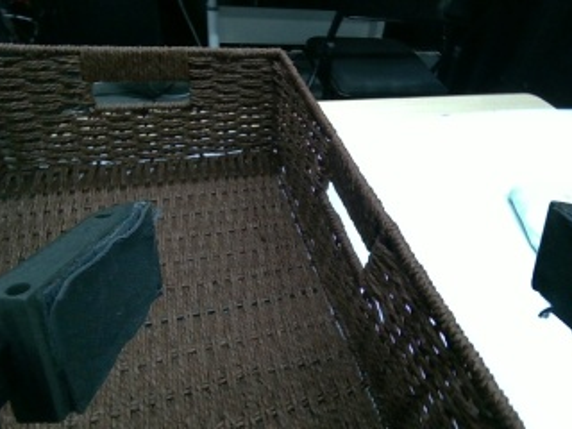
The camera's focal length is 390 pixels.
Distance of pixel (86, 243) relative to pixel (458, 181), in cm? About 43.7 centimetres.
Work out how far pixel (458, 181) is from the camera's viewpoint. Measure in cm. Estimated at 43.7 centimetres.
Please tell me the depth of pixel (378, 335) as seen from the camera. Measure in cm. 22.8 centimetres from the camera.
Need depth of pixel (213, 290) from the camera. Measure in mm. Looks like 304 millimetres.
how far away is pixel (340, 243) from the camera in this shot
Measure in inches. 10.7 inches from the camera.
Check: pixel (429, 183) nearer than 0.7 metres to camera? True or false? true
